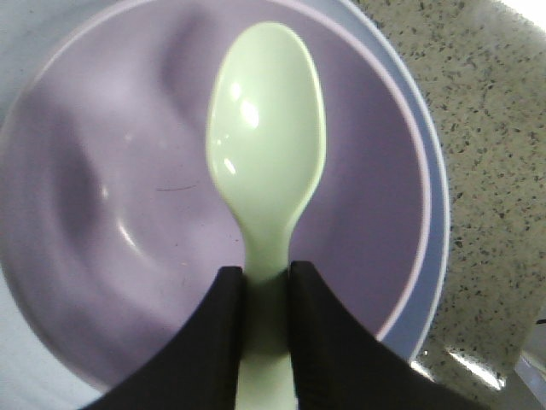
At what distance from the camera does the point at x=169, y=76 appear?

Roughly 16.2 cm.

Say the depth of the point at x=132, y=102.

Roughly 16.4 cm.

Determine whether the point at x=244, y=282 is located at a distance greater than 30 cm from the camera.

No.

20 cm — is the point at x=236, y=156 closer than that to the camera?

Yes.

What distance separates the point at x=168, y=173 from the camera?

Roughly 17.6 cm.

